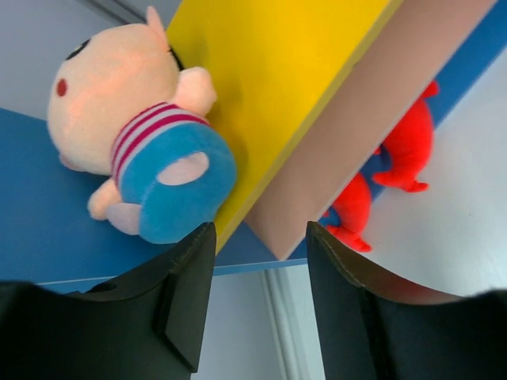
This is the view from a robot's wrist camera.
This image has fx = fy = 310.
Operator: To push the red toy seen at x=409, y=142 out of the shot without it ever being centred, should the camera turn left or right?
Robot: left
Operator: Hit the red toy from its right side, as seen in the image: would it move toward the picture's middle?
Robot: yes
